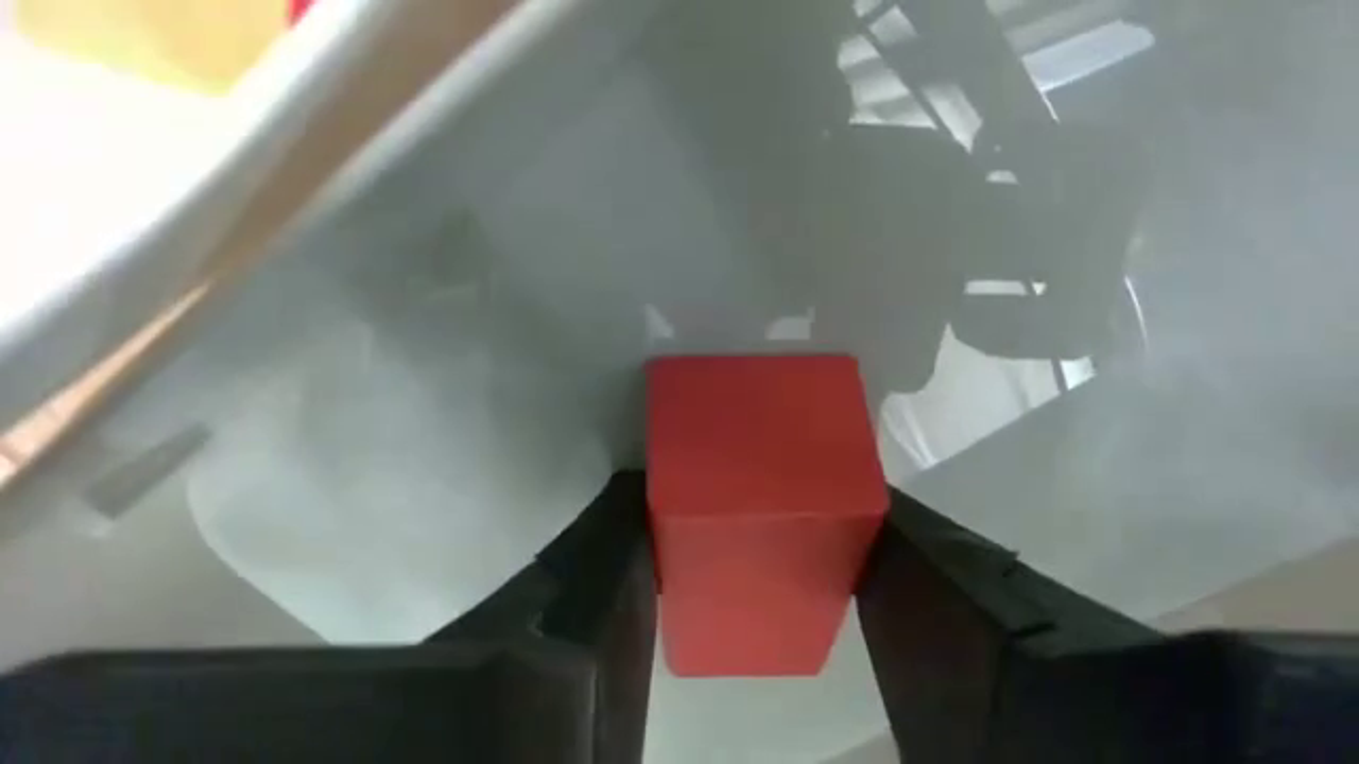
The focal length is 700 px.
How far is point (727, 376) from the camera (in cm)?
10.0
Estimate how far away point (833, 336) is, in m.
0.099
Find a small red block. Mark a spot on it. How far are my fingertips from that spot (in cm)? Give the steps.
Where the fingertips would meet: pixel (759, 505), depth ≈ 10.9 cm
Small red block: pixel (759, 478), depth ≈ 8.9 cm
Forward = object depth - fingertip depth = 8.9 - 10.9 = -2.0 cm
Right of the fingertips ≈ -0.2 cm
Down from the fingertips ≈ -0.7 cm
Straight-line distance = √(forward² + right² + down²) = √((-2.0)² + (-0.2)² + (-0.7)²) = 2.1 cm
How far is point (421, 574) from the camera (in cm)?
12.1
